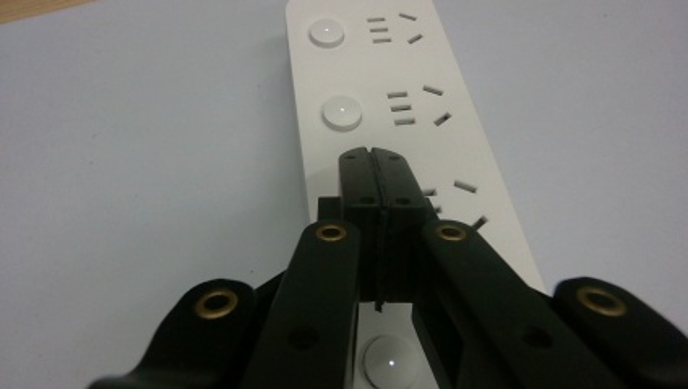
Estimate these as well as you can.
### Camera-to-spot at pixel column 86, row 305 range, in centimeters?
Roughly 12.7 cm from the viewpoint.

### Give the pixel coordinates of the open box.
I'd need a view that shows the open box, and this one doesn't.

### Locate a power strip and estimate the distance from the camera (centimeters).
column 369, row 98, 13.4 cm

